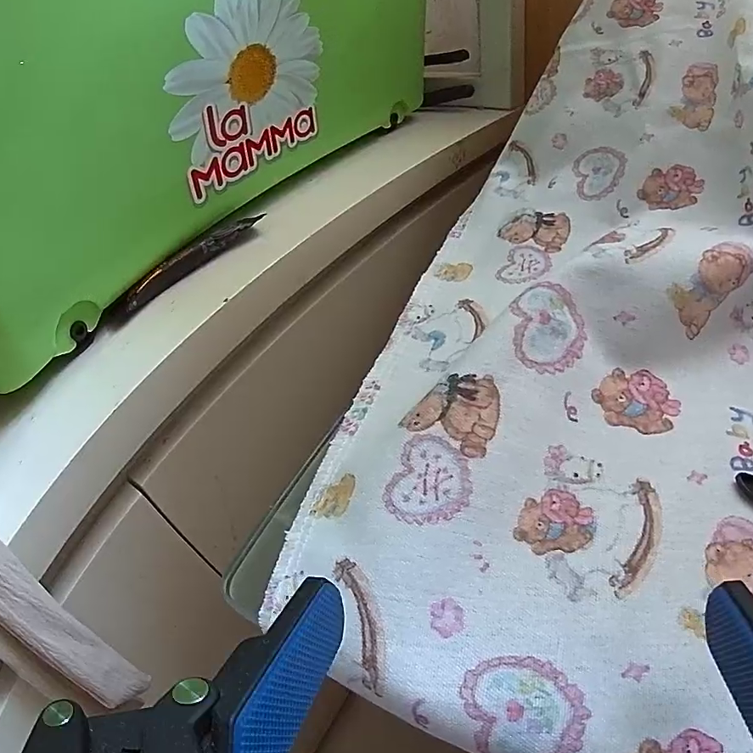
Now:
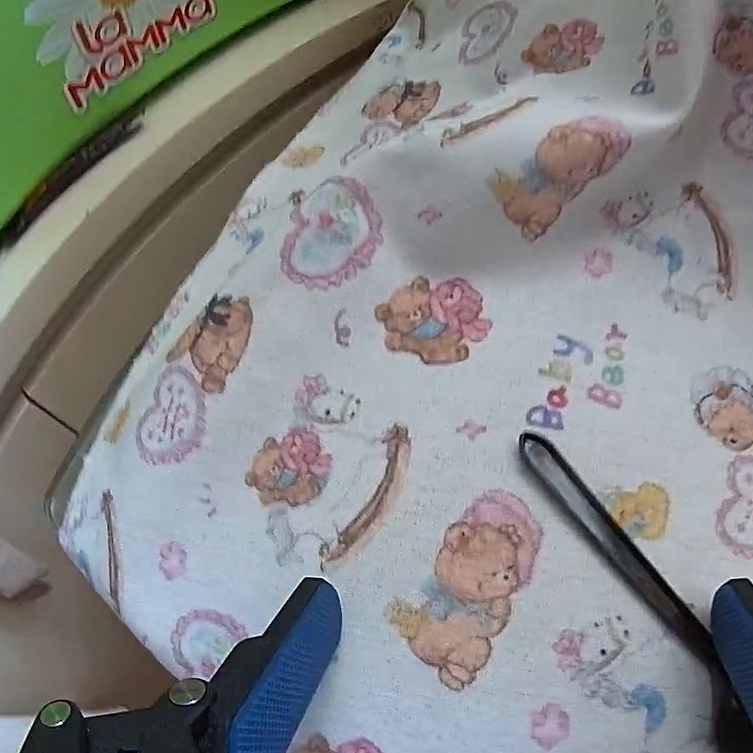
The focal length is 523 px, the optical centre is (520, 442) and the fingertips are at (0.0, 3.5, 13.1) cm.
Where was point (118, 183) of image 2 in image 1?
[256, 276]
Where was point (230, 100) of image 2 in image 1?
[351, 216]
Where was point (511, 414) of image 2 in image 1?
[720, 464]
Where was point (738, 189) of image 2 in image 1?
out of view
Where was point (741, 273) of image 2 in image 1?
out of view
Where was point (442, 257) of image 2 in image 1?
[634, 352]
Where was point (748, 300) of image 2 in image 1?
out of view
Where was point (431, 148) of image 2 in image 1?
[618, 264]
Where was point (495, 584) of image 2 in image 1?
[752, 582]
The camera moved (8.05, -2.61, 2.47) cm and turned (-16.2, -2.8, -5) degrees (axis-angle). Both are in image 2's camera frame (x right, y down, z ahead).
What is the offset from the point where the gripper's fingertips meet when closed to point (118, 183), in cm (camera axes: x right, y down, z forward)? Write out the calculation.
Same point in image 1: (256, 276)
Lens distortion: too large to triangulate
Estimated depth ≈ 16.5 cm
Right of the camera ≈ -18.6 cm
Down from the camera ≈ -11.9 cm
From the fingertips = (right, down, depth) - fingertips = (-18.6, -11.9, 16.5) - (0.0, 3.5, 13.1) = (-18.6, -15.4, 3.4) cm
Between the fingers? no
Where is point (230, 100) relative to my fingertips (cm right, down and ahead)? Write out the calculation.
Same point in image 1: (351, 216)
Lens distortion: too large to triangulate
Estimated depth ≈ 19.5 cm
Right of the camera ≈ -14.9 cm
Down from the camera ≈ -17.6 cm
From the fingertips = (right, down, depth) - fingertips = (-14.9, -17.6, 19.5) - (0.0, 3.5, 13.1) = (-14.9, -21.1, 6.4) cm
Between the fingers? no
